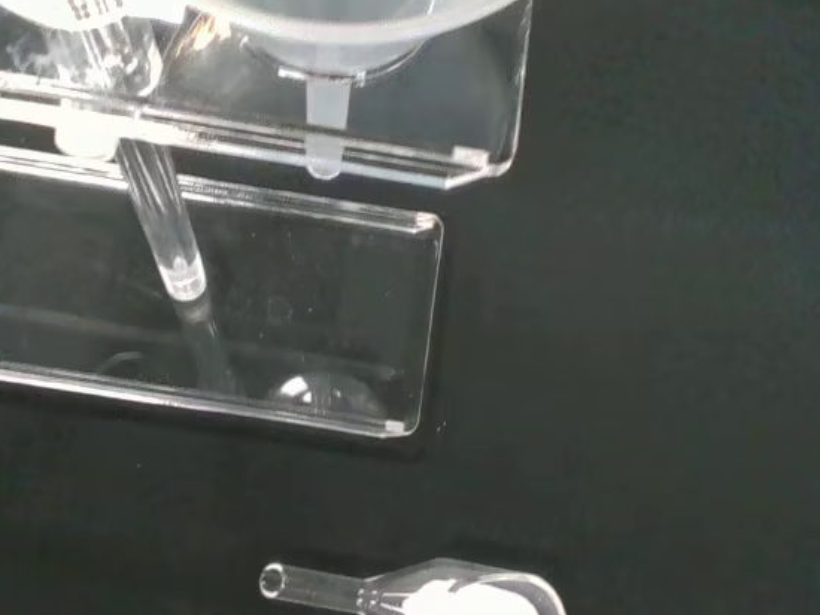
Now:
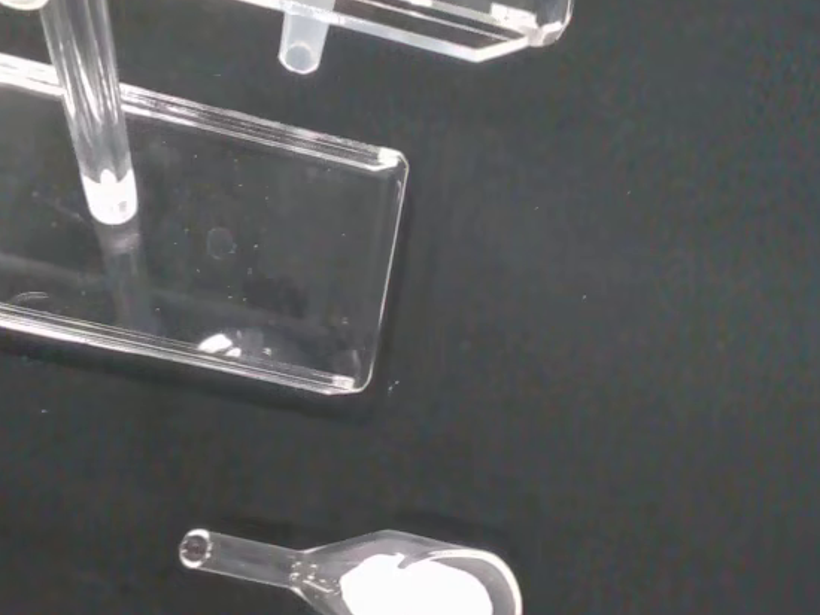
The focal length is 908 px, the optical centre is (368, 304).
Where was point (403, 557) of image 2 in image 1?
[454, 582]
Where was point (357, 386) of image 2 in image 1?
[407, 429]
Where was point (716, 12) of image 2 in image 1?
[728, 54]
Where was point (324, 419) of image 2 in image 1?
[379, 460]
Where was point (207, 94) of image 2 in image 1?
[261, 179]
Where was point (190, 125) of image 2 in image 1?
[247, 206]
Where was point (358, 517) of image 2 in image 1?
[414, 547]
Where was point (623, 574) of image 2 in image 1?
[662, 588]
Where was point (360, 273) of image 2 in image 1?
[404, 326]
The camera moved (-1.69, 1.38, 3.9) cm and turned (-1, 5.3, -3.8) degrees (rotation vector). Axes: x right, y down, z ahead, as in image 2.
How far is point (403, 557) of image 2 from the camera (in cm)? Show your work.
Same point in image 1: (454, 582)
Lens distortion: small
Corrected for the turn = (454, 582) rotated by (1, -5.3, 3.8) degrees = (352, 566)
Parallax in x = 352 - 403 = -51 px
Pixels from centre = 352 - 368 = -16 px
Depth = (focal length × move right - pixels from centre × move ahead) / parallax = (908 × (-1.69) - (-16) × 3.9) / (-51) = (-1534.52 - (-62.4)) / (-51) = -1472.12 / (-51) = 28.9 cm
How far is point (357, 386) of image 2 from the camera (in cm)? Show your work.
Same point in image 1: (407, 429)
Lens distortion: small
Corrected for the turn = (407, 429) rotated by (1, -5.3, 3.8) degrees = (315, 412)
Parallax in x = 315 - 357 = -42 px
Pixels from centre = 315 - 368 = -53 px
Depth = (focal length × move right - pixels from centre × move ahead) / parallax = (908 × (-1.69) - (-53) × 3.9) / (-42) = (-1534.52 - (-206.7)) / (-42) = -1327.82 / (-42) = 31.6 cm
